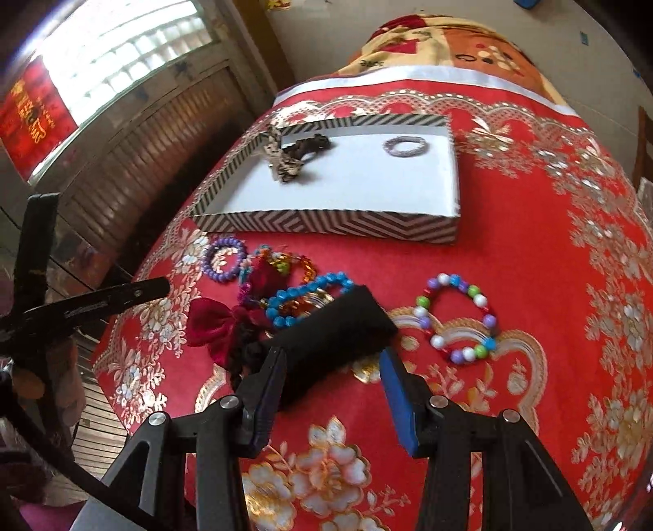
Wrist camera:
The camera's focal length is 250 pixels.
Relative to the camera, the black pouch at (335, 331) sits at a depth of 17.6 centimeters.
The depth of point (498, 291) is 17.5 centimeters.
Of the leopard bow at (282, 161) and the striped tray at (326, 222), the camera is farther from the leopard bow.
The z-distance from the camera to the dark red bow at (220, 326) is 21.4 centimeters.
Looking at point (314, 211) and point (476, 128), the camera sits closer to point (314, 211).
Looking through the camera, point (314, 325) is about 18.2 centimeters away.
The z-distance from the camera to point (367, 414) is 16.3 centimeters.
